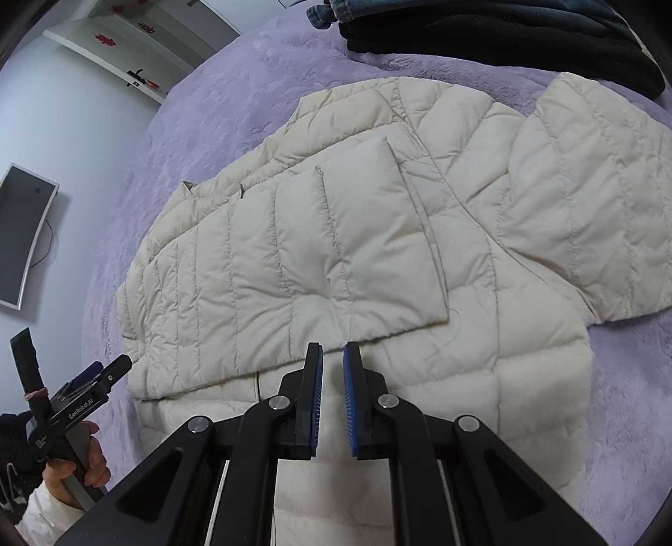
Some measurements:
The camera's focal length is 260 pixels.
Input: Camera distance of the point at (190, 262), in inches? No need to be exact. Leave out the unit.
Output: 8
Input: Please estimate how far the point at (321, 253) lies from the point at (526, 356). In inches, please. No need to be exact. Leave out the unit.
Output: 5
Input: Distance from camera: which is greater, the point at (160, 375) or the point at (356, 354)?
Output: point at (160, 375)
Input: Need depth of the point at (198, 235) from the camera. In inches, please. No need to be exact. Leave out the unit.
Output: 8
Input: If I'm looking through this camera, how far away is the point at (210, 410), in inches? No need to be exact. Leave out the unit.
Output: 6
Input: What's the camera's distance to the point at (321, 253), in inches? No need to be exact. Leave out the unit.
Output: 6
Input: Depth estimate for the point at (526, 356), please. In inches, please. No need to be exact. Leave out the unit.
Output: 4
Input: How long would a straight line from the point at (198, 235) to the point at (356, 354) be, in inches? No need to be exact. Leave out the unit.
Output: 7
